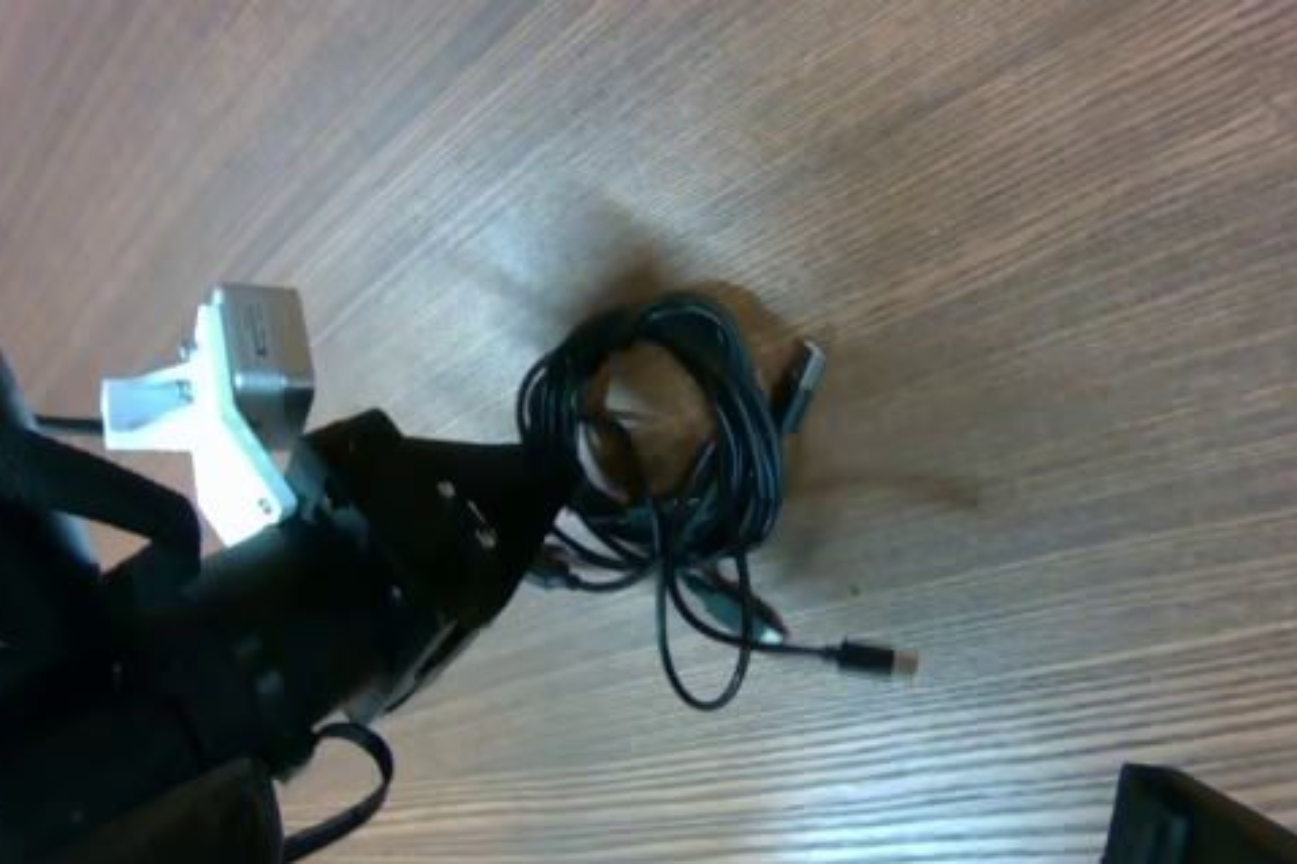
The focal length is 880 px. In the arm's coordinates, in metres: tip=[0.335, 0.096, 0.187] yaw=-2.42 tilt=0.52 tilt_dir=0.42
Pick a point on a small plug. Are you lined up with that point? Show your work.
Small plug: pixel (859, 659)
Where the gripper would land: (1031, 443)
Gap right in the image ≈ -0.050 m
Gap up in the image ≈ -0.085 m
Image right, in the arm's axes = (cos(yaw), sin(yaw)) = (cos(-2.42), sin(-2.42)) = (-0.751, -0.661)
Image up, in the arm's axes = (-sin(yaw), cos(yaw)) = (0.661, -0.751)
Move = gap right * image right + gap up * image up = -0.050 * (-0.751, -0.661) + (-0.085) * (0.661, -0.751) = (-0.019, 0.097) m
Target = tip + move = (0.335, 0.096) + (-0.019, 0.097) = (0.316, 0.193) m
Length of the move = sqrt((-0.019)^2 + 0.097^2) = 0.099 m
Lined up (within 0.02 m)? 0.099 >= 0.02, so no
